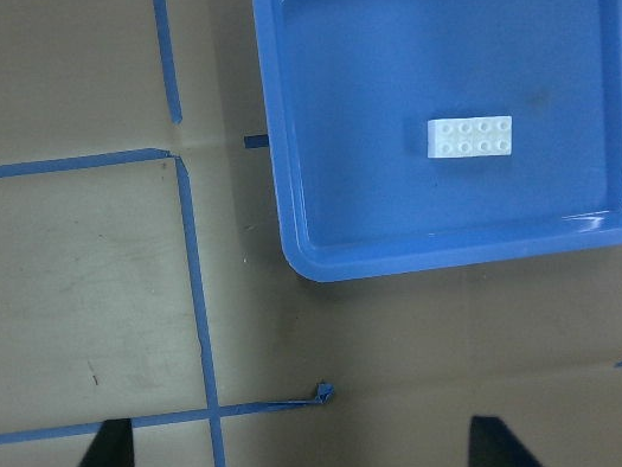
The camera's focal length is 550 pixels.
From one end to the other, the white block is roughly 6.8 centimeters.
For the white block, the width is 3.1 centimeters.
The camera is separated from the white block by 45.5 centimeters.
